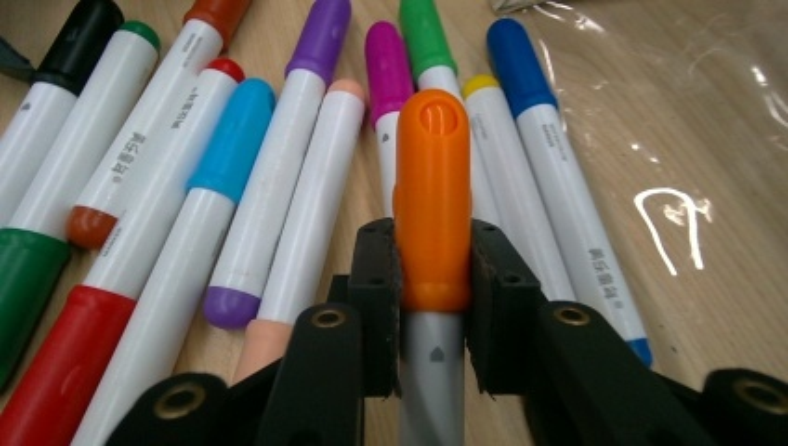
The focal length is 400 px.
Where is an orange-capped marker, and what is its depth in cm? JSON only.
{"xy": [433, 132], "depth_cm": 8.6}
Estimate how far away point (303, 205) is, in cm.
11.9
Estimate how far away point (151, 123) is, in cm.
13.0
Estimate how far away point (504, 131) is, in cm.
13.5
